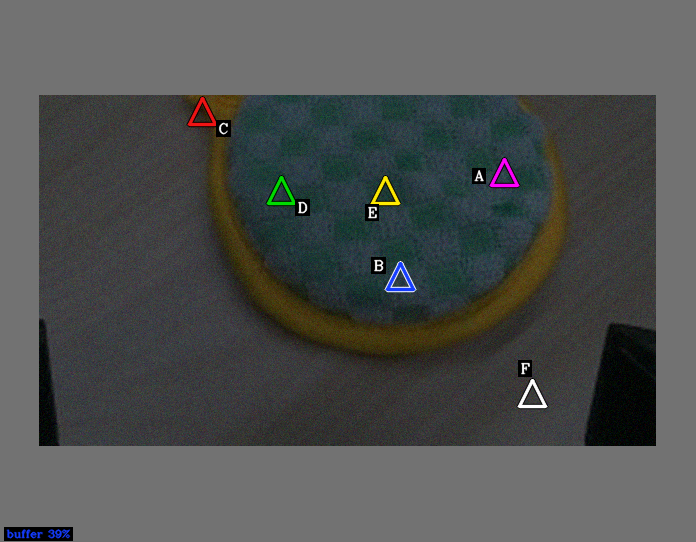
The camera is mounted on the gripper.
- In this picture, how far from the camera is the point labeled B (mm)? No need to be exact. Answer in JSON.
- {"result_mm": 170}
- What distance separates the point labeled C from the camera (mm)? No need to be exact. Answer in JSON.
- {"result_mm": 221}
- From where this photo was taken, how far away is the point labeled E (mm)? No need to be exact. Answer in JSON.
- {"result_mm": 182}
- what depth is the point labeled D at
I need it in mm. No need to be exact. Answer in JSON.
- {"result_mm": 177}
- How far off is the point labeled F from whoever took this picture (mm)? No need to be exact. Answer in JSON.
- {"result_mm": 192}
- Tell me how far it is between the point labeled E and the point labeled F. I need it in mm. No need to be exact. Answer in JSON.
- {"result_mm": 84}
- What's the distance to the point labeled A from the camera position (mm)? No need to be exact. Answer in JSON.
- {"result_mm": 190}
